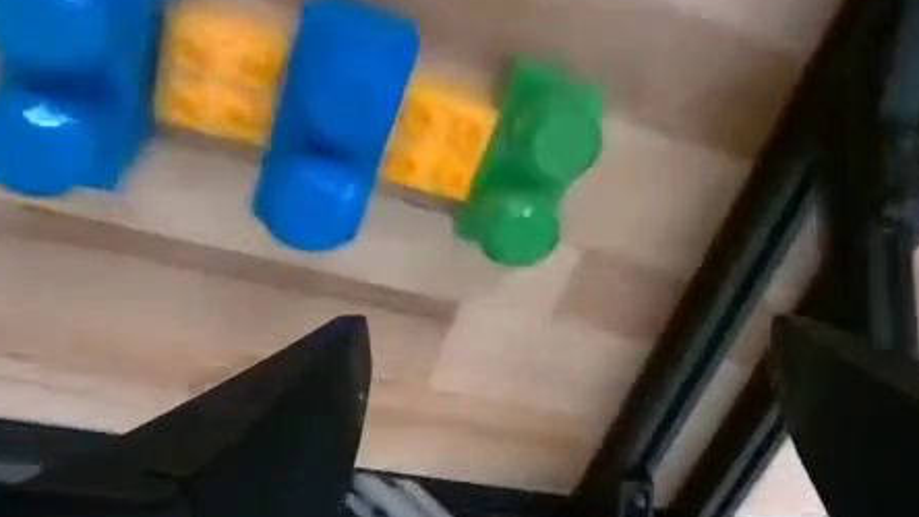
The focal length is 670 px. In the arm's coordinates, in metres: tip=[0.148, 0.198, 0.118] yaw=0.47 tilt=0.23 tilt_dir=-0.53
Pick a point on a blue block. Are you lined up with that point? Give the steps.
Blue block: at (359, 42)
Spot straight below the gripper: (506, 95)
Offset right in the picture ~ -0.039 m
Offset up in the picture ~ 0.025 m
Picture right, in the arm's axes = (cos(yaw), sin(yaw)) = (cos(0.47), sin(0.47)) = (0.892, 0.453)
Picture up, in the arm's axes = (-sin(yaw), cos(yaw)) = (-0.453, 0.892)
Move = offset right * picture right + offset up * picture up = -0.039 * (0.892, 0.453) + 0.025 * (-0.453, 0.892) = (-0.046, 0.005) m
Target = tip + move = (0.148, 0.198) + (-0.046, 0.005) = (0.102, 0.203) m
Length of the move = sqrt((-0.046)**2 + 0.005**2) = 0.046 m
Lined up (within 0.02 m)? 0.046 >= 0.02, so no
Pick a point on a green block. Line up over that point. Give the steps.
Green block: at (547, 143)
Spot straight below the gripper: (506, 95)
Offset right in the picture ~ 0.011 m
Offset up in the picture ~ -0.011 m
Picture right, in the arm's axes = (cos(yaw), sin(yaw)) = (cos(0.47), sin(0.47)) = (0.892, 0.453)
Picture up, in the arm's axes = (-sin(yaw), cos(yaw)) = (-0.453, 0.892)
Move = offset right * picture right + offset up * picture up = 0.011 * (0.892, 0.453) + (-0.011) * (-0.453, 0.892) = (0.015, -0.005) m
Target = tip + move = (0.148, 0.198) + (0.015, -0.005) = (0.163, 0.193) m
Length of the move = sqrt(0.015**2 + (-0.005)**2) = 0.016 m
Already lined up (within 0.02 m)? 0.016 < 0.02, so yes
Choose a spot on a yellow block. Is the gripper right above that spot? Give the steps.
Yellow block: at (450, 114)
Spot straight below the gripper: (506, 95)
Offset right in the picture ~ -0.017 m
Offset up in the picture ~ -0.003 m
Picture right, in the arm's axes = (cos(yaw), sin(yaw)) = (cos(0.47), sin(0.47)) = (0.892, 0.453)
Picture up, in the arm's axes = (-sin(yaw), cos(yaw)) = (-0.453, 0.892)
Move = offset right * picture right + offset up * picture up = -0.017 * (0.892, 0.453) + (-0.003) * (-0.453, 0.892) = (-0.014, -0.010) m
Target = tip + move = (0.148, 0.198) + (-0.014, -0.010) = (0.134, 0.188) m
Length of the move = sqrt((-0.014)**2 + (-0.010)**2) = 0.017 m
Lined up (within 0.02 m)? 0.017 < 0.02, so yes
